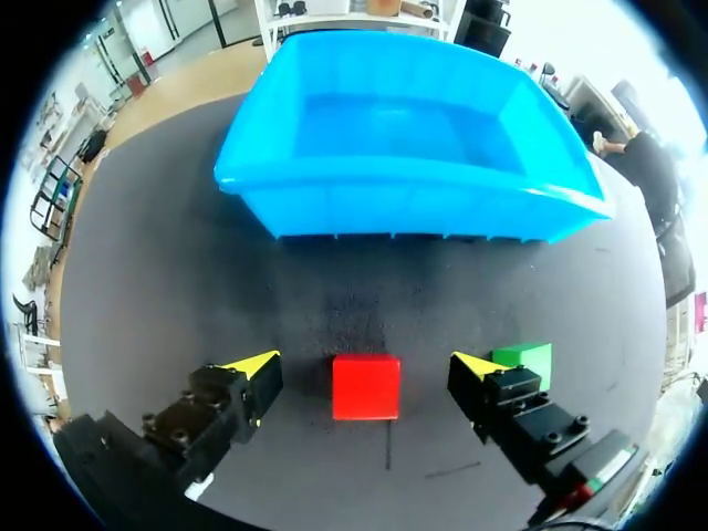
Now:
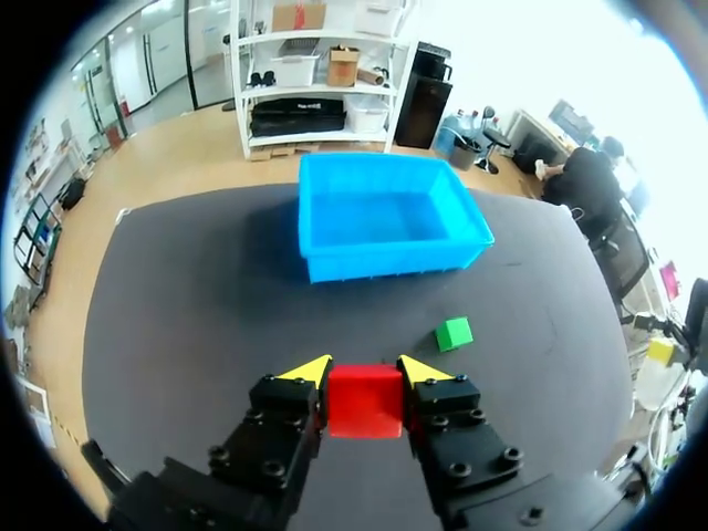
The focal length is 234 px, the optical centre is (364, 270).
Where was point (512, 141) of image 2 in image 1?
[571, 104]
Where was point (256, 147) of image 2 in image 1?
hidden
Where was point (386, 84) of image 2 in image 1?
[436, 19]
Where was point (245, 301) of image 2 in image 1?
[178, 264]
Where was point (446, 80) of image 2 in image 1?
[504, 25]
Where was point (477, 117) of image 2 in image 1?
[536, 71]
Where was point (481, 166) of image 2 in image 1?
hidden
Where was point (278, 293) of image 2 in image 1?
[221, 254]
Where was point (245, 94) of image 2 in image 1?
[272, 24]
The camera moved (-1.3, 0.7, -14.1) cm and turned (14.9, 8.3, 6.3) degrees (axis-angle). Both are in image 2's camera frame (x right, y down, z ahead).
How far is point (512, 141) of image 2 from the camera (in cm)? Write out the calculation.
Match in image 1: (571, 104)
Lens distortion: too large to triangulate
Estimated depth ≈ 191.7 cm
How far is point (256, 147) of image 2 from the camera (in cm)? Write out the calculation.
Match in image 1: hidden, so can't triangulate
Estimated depth ≈ 146.2 cm
